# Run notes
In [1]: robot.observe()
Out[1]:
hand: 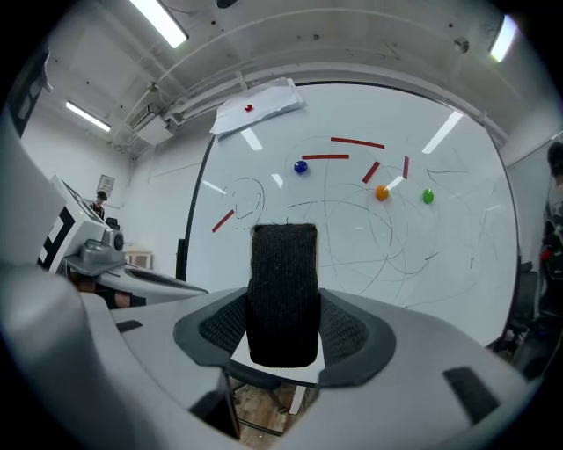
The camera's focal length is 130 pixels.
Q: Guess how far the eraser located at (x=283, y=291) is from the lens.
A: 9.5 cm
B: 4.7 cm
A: A
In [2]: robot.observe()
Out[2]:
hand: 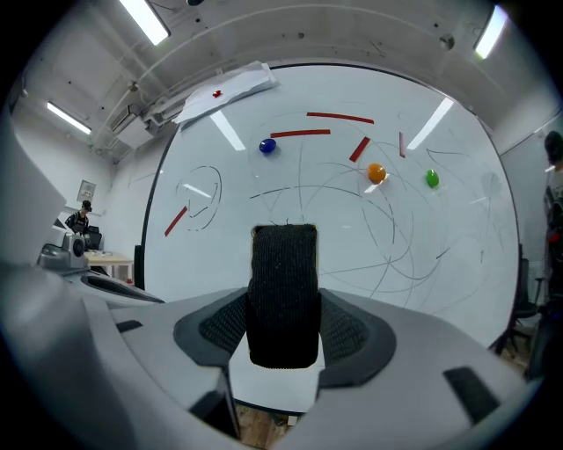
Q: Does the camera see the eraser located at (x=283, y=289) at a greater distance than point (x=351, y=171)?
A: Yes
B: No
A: B
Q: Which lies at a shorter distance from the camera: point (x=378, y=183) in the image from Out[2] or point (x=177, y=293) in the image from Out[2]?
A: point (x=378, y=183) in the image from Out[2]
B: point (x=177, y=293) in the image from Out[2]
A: A
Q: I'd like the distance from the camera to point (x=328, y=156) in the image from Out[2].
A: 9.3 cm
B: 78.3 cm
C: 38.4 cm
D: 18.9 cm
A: D
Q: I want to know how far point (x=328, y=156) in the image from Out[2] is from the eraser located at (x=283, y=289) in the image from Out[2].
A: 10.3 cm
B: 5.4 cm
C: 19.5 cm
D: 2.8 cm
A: C
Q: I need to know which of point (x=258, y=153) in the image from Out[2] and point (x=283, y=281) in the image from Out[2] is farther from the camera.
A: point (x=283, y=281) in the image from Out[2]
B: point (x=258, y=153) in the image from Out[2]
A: B
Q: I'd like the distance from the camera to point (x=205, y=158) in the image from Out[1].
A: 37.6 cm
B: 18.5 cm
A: A
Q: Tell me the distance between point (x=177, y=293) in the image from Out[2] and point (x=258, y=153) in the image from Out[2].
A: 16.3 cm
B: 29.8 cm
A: B
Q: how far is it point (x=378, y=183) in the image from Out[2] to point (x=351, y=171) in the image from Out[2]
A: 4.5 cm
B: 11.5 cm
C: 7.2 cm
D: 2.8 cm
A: A
